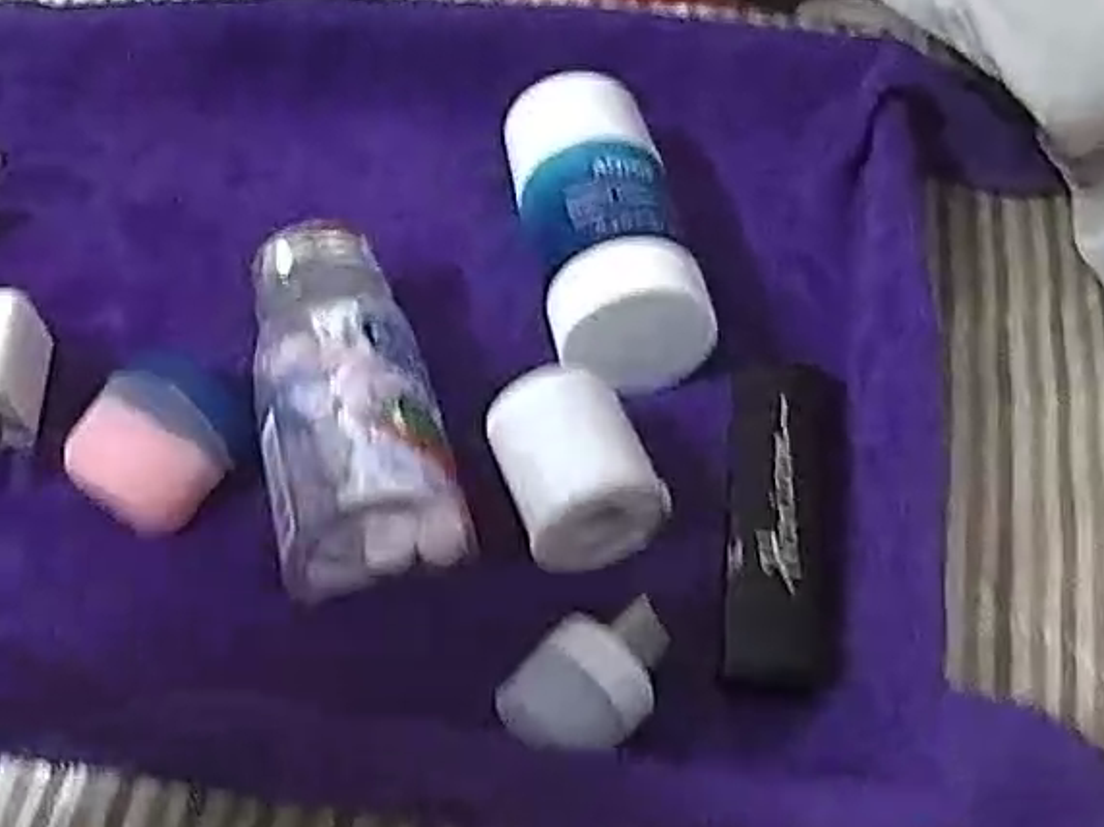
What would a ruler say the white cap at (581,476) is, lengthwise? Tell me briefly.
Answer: Around 1.7 inches, longest side.
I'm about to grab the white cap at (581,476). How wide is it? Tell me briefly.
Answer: Looks like 1.1 inches.
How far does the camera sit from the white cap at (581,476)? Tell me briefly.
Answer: It's roughly 8.9 inches from the lens.
